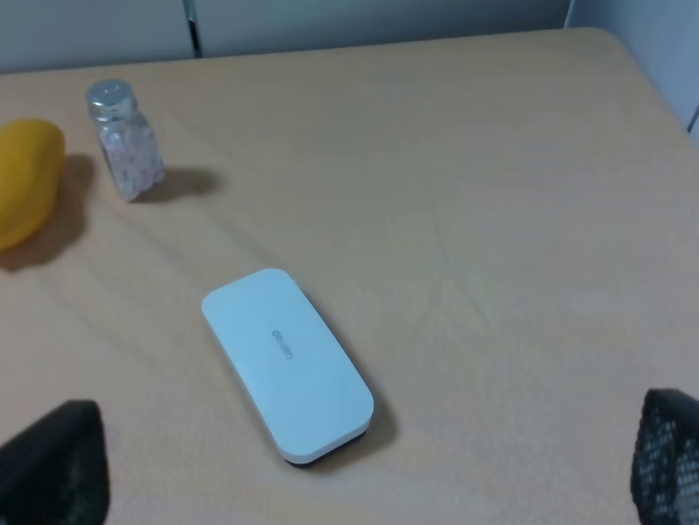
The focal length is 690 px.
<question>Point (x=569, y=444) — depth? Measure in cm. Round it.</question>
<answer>Depth: 40 cm.</answer>
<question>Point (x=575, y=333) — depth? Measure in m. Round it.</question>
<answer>The camera is 0.45 m from point (x=575, y=333).</answer>
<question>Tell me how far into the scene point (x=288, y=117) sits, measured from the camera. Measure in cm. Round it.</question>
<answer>Its depth is about 60 cm.</answer>
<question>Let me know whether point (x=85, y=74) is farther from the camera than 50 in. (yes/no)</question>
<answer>no</answer>
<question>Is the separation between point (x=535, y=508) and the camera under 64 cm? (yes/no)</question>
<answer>yes</answer>
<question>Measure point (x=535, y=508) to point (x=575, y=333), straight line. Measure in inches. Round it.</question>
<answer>About 5 in.</answer>
